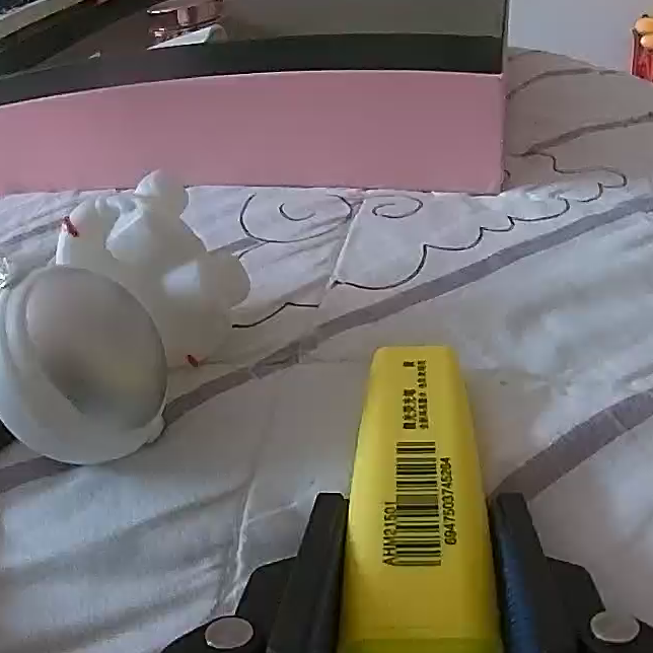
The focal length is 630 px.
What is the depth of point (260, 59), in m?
0.199
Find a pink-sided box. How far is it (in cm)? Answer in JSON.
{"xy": [356, 74], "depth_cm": 19.8}
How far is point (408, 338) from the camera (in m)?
0.158
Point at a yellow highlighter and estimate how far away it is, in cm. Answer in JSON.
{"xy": [418, 651], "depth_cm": 8.2}
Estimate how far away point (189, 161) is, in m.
0.228
